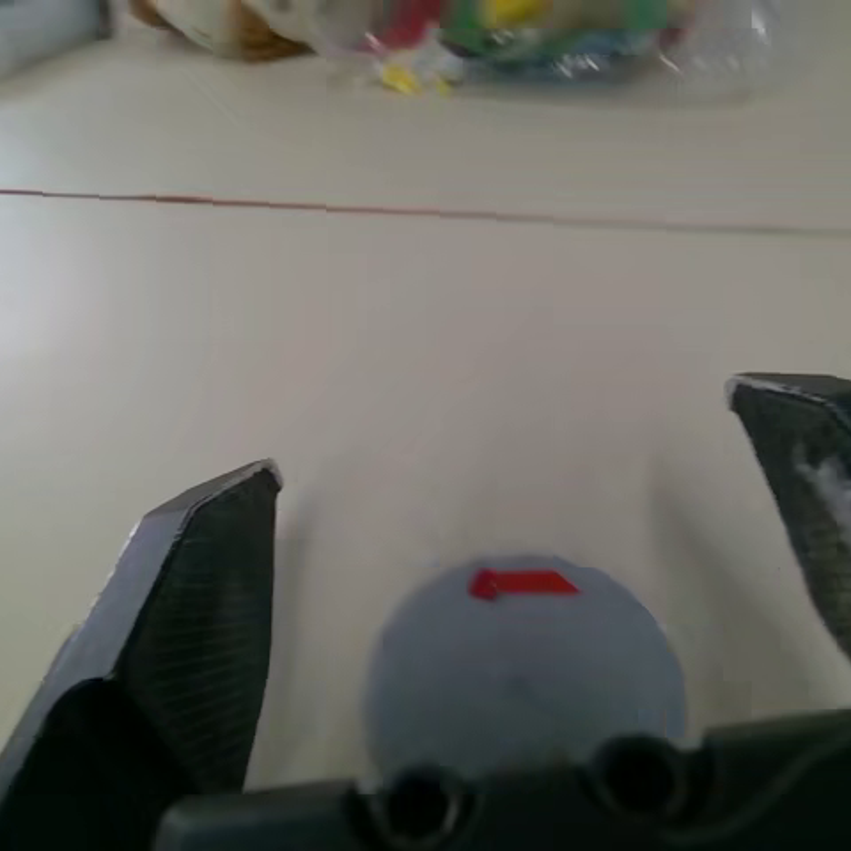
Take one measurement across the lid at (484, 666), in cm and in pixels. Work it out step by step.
Real size ≈ 3.9 cm
Edge pixels: (367, 685), (665, 637)
Apparent size = √((665 − 367)² + (685 − 637)²) = 302 px
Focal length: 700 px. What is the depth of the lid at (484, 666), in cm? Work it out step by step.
Depth = focal length × real size ÷ apparent size = 700 × 3.9 ÷ 302 = 9.0 cm
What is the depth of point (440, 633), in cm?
9.3
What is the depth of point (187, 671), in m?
0.068
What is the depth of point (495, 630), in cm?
9.2
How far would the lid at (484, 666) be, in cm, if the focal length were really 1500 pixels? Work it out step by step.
Depth = focal length × real size ÷ apparent size = 1500 × 3.9 ÷ 302 = 19.4 cm
